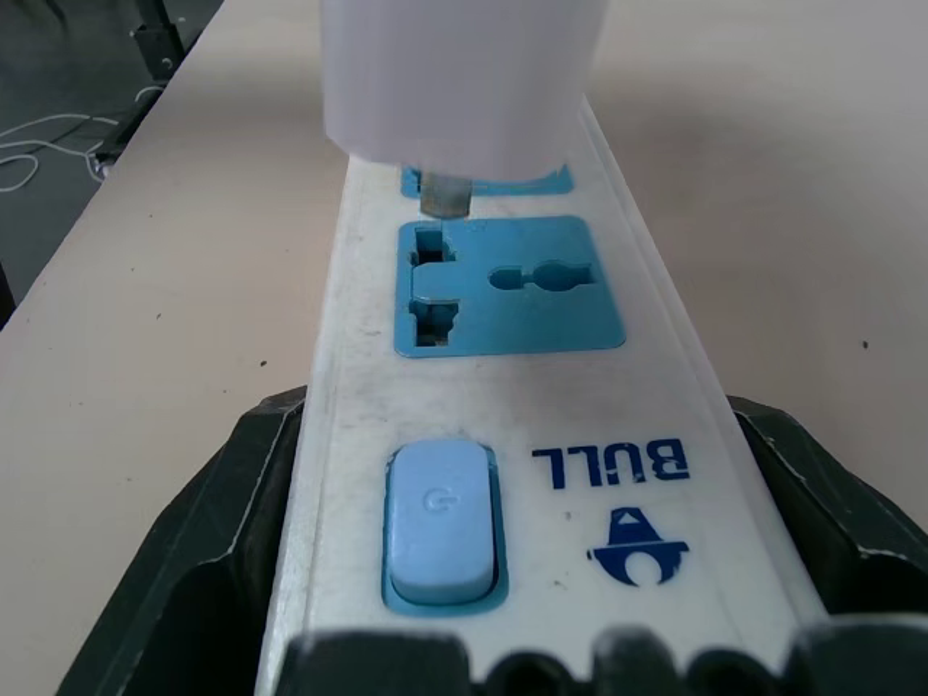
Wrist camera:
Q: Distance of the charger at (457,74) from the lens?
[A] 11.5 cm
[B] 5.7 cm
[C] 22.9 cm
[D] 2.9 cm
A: B
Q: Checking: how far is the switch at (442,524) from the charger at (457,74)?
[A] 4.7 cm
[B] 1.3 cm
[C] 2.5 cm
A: A
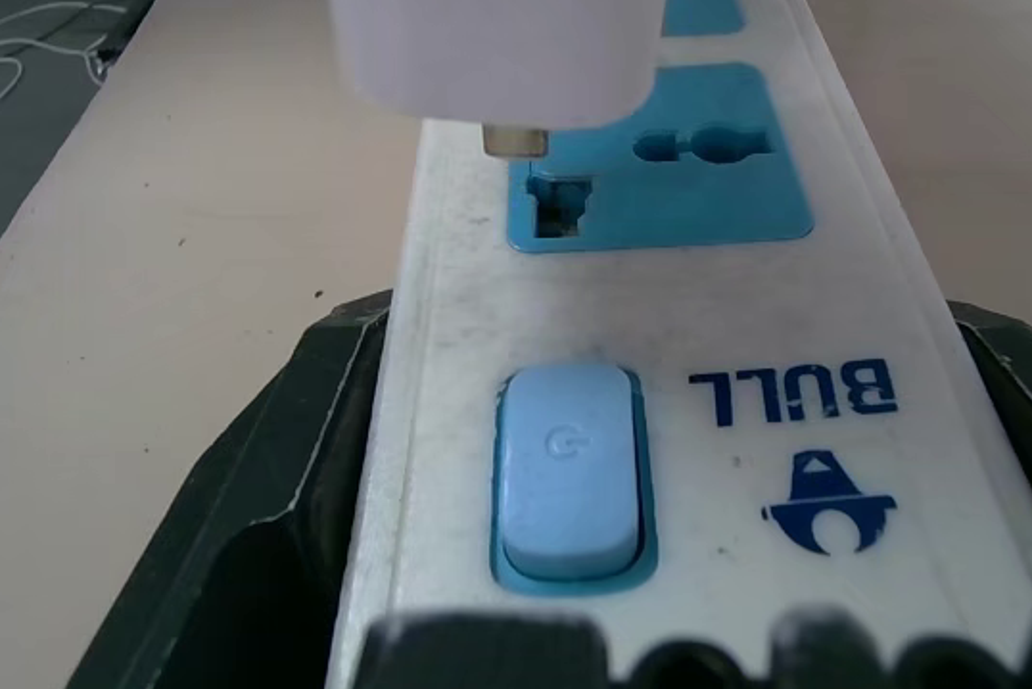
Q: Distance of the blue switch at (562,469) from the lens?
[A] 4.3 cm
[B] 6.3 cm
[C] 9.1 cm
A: B
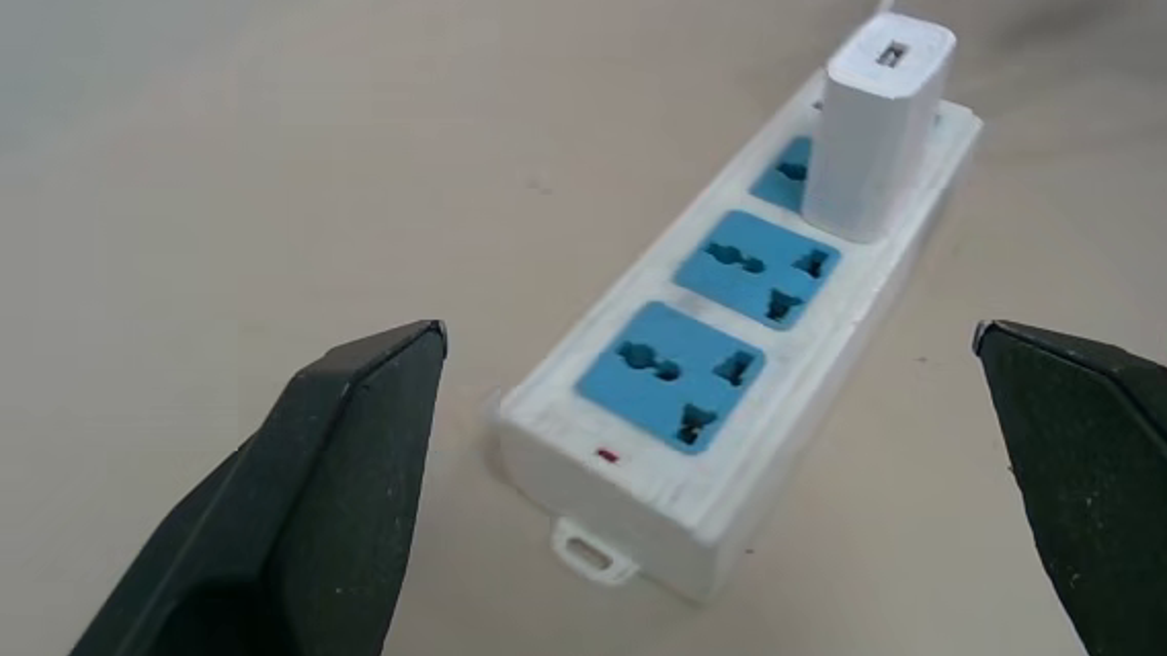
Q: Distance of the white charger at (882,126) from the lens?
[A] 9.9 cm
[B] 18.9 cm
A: B
